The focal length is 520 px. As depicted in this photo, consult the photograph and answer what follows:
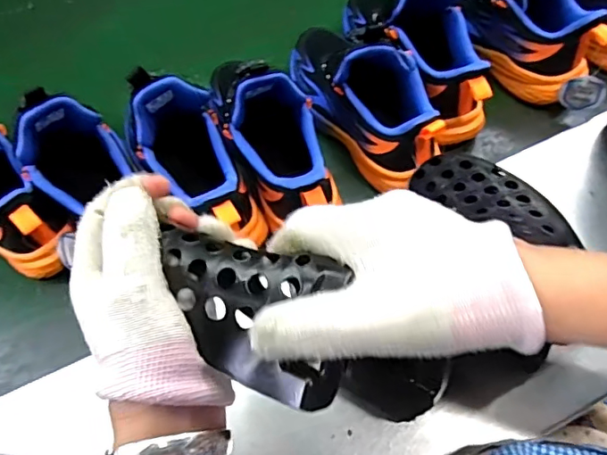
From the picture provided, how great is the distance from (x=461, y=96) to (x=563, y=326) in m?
0.358

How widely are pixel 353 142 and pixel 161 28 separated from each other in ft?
1.731

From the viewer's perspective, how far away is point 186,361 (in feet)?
0.782

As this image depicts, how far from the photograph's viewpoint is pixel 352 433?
0.425 meters

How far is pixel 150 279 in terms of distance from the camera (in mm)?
240

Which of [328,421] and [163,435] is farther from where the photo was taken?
[328,421]

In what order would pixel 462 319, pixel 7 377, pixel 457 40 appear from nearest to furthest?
pixel 462 319 → pixel 7 377 → pixel 457 40

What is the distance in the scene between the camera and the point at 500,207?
0.342m

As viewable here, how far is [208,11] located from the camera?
36.85 inches

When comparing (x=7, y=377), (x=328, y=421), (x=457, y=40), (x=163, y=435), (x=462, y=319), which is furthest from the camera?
(x=457, y=40)

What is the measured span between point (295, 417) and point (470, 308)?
26.9 centimetres

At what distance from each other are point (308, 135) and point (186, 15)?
551 mm

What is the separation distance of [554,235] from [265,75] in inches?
10.70

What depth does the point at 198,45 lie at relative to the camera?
3.093 feet

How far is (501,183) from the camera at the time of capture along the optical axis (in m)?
0.363

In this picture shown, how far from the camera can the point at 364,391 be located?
0.441 m

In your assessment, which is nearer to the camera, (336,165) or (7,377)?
(7,377)

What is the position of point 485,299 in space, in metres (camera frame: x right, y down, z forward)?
(0.072, 0.029, 0.203)

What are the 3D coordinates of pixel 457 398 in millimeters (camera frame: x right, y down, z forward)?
(130, 144, 431)

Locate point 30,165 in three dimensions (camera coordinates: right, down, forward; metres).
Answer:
(-0.245, -0.056, 0.484)

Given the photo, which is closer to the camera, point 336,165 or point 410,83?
point 410,83

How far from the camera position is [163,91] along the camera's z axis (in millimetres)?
455

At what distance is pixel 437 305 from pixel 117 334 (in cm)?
14.1
